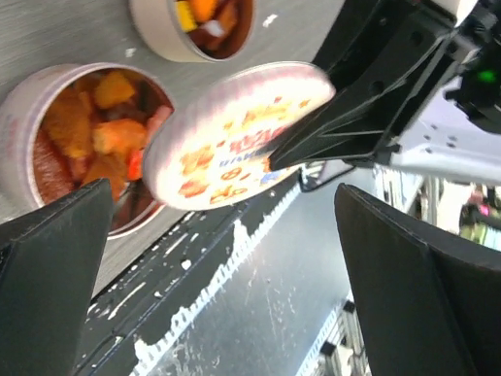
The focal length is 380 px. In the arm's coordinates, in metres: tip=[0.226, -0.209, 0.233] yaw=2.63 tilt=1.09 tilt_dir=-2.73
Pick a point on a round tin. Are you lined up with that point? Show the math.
Round tin: at (205, 159)
Spot straight below the gripper: (9, 147)
Error right in the image: about 0.047 m
Error up in the image: about 0.001 m
Image right, in the arm's axes = (cos(yaw), sin(yaw)) = (cos(2.63), sin(2.63)) = (-0.872, 0.490)
Image up, in the arm's axes = (-sin(yaw), cos(yaw)) = (-0.490, -0.872)
Move = error right * image right + error up * image up = 0.047 * (-0.872, 0.490) + 0.001 * (-0.490, -0.872) = (-0.041, 0.022) m
New position = tip + move = (0.226, -0.209) + (-0.041, 0.022) = (0.185, -0.187) m
Length of the move = sqrt((-0.041)^2 + 0.022^2) = 0.047 m
Lined up (within 0.02 m)? 0.047 >= 0.02, so no
